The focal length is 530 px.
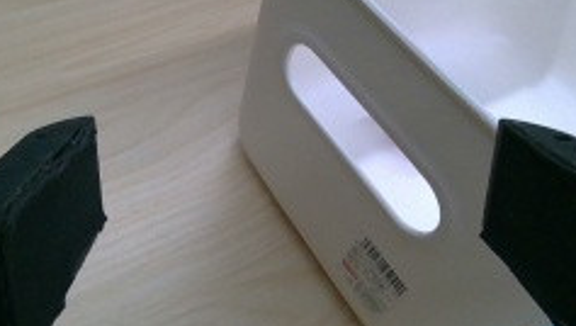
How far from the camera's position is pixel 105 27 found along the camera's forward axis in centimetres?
32.6

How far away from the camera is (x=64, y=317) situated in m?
0.227

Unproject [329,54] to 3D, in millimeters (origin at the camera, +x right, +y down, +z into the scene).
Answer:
(14, -38, 184)

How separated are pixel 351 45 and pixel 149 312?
150mm

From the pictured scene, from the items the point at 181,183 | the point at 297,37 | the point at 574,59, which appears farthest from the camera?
the point at 574,59

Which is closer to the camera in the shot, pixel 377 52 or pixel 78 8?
pixel 377 52

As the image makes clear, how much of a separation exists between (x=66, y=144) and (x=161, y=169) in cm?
20.0

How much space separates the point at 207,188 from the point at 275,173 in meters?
0.043

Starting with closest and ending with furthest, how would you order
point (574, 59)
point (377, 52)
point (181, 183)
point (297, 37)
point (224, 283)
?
point (377, 52), point (297, 37), point (224, 283), point (181, 183), point (574, 59)

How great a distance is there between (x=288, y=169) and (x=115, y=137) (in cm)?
10.3

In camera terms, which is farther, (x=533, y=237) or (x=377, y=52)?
(x=377, y=52)

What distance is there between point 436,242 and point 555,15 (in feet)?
0.857

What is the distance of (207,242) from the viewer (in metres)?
0.263

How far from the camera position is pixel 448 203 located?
6.48 inches

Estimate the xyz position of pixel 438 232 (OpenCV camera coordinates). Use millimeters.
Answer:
(48, 22, 175)

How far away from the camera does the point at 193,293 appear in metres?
0.247

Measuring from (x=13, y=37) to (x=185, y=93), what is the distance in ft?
0.368

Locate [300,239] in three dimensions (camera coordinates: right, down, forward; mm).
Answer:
(5, 39, 277)

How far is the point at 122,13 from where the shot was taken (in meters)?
0.337

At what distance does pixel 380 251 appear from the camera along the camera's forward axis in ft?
0.674

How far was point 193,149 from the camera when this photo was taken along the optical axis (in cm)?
29.1

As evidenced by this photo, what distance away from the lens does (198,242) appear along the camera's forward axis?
262 millimetres

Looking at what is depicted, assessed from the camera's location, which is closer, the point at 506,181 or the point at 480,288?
the point at 506,181
